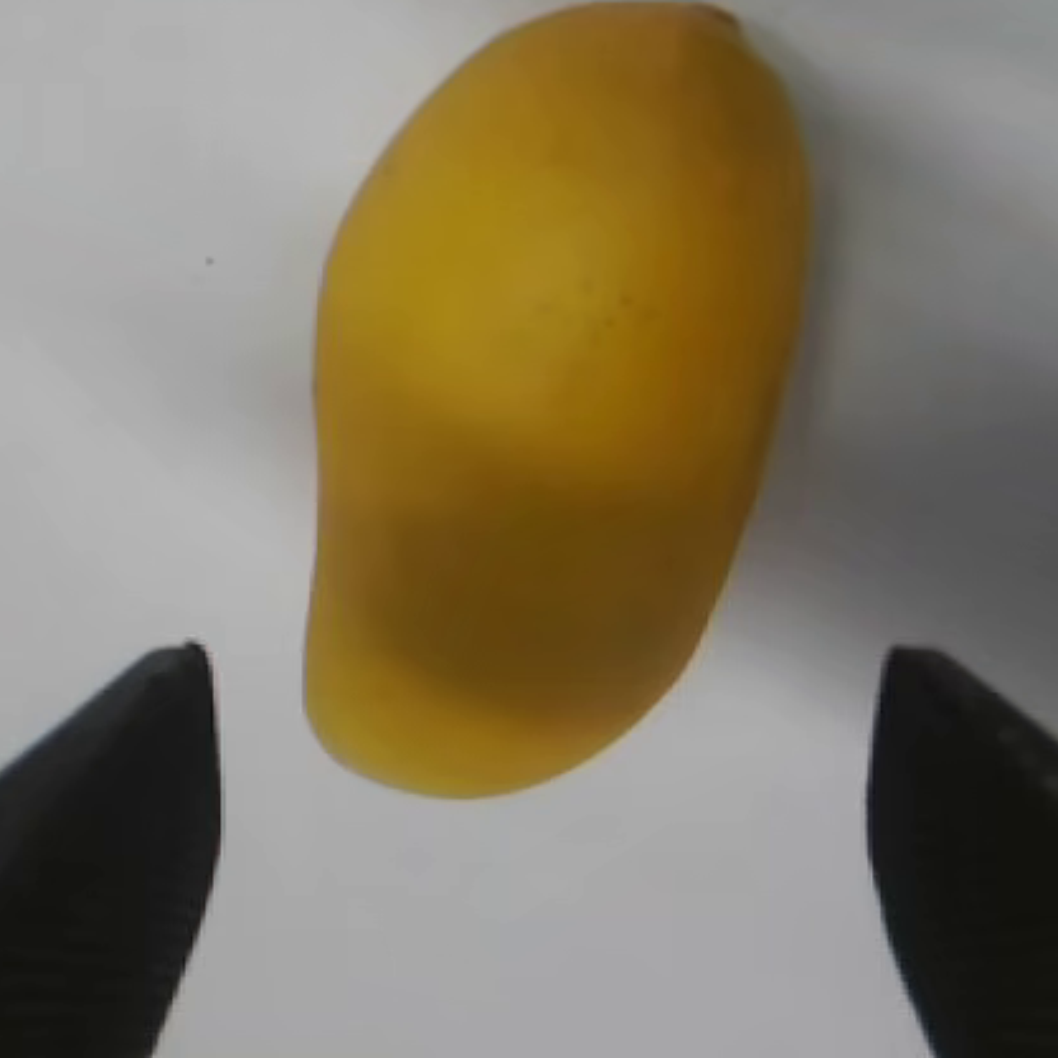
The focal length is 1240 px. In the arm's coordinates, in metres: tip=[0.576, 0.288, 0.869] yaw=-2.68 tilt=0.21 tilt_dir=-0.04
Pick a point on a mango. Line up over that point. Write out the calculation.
Mango: at (564, 295)
Where the gripper would land: (591, 600)
Offset right in the image ≈ -0.004 m
Offset up in the image ≈ 0.040 m
Image right, in the arm's axes = (cos(yaw), sin(yaw)) = (cos(-2.68), sin(-2.68)) = (-0.895, -0.445)
Image up, in the arm's axes = (-sin(yaw), cos(yaw)) = (0.445, -0.895)
Move = offset right · image right + offset up · image up = -0.004 · (-0.895, -0.445) + 0.040 · (0.445, -0.895) = (0.021, -0.034) m
Target = tip + move = (0.576, 0.288) + (0.021, -0.034) = (0.597, 0.254) m
Length of the move = √(0.021² + (-0.034)²) = 0.040 m
Lined up already (within 0.02 m)? 0.040 ≥ 0.02, so no
